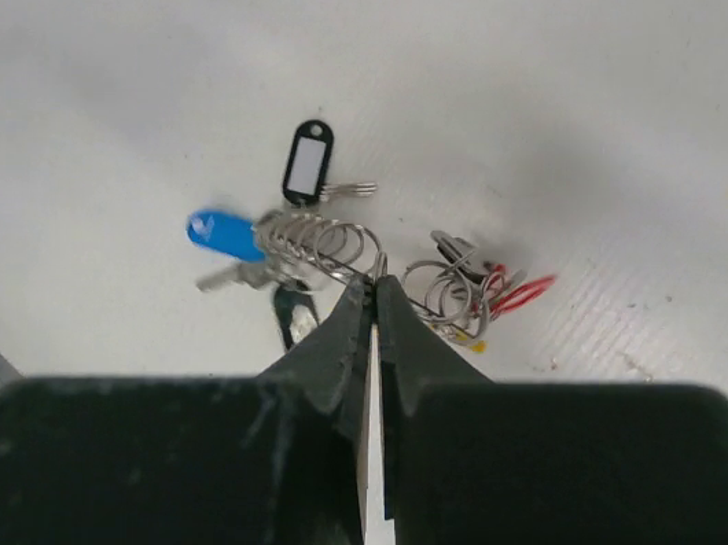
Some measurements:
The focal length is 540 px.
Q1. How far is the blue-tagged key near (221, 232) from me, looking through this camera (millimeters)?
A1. 308mm

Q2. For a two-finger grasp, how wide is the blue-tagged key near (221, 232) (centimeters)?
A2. 2.2cm

